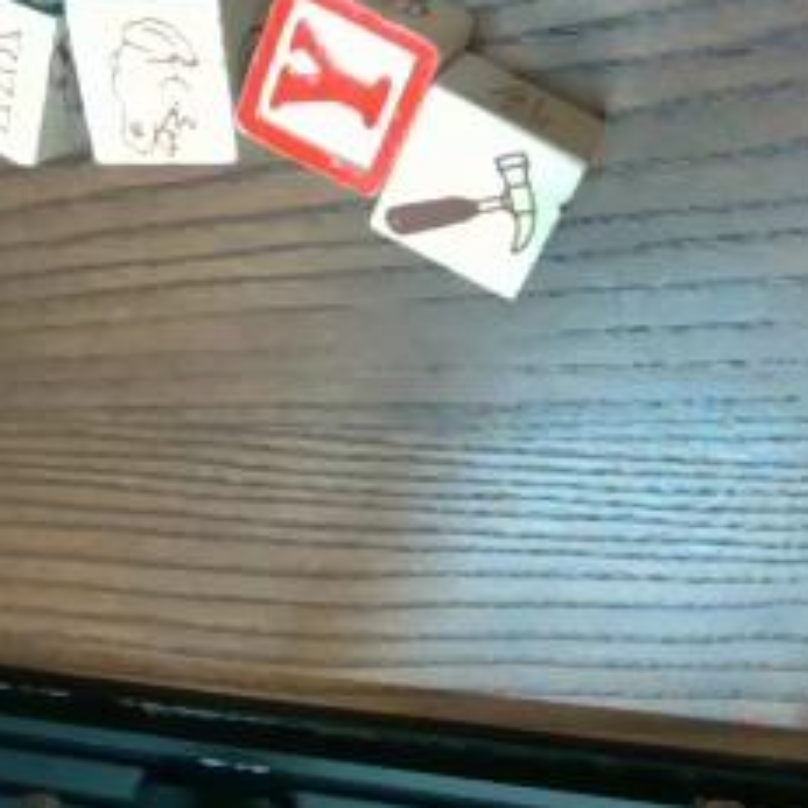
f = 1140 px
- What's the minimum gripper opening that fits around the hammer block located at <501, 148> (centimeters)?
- Around 2.9 cm, I'd say.
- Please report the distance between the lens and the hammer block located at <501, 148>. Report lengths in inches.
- Roughly 7.6 in.
